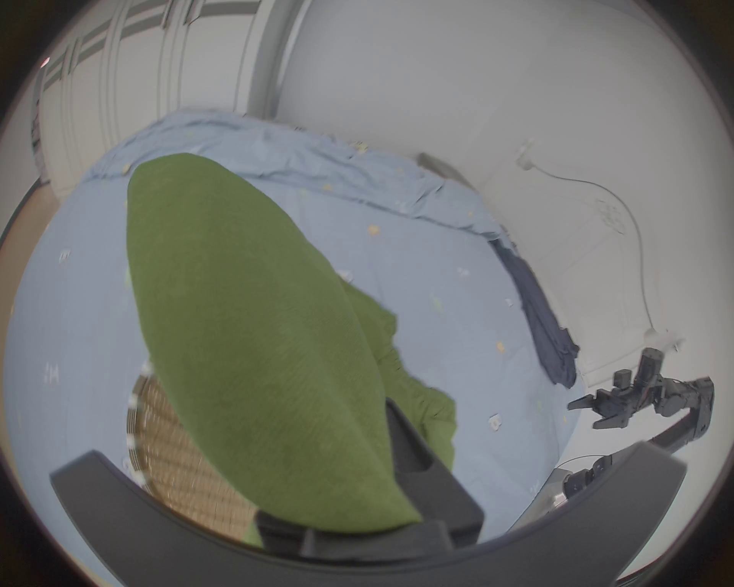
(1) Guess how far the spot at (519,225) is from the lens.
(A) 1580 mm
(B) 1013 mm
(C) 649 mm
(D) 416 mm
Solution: B
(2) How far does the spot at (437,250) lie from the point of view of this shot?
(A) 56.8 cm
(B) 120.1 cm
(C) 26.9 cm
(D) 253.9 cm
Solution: A
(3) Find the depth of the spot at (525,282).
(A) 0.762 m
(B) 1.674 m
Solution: A
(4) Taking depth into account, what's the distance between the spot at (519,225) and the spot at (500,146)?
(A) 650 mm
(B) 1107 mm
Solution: A
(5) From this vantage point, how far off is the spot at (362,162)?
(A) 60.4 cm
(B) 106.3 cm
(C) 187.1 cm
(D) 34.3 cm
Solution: A
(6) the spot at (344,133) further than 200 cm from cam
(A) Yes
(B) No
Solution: B
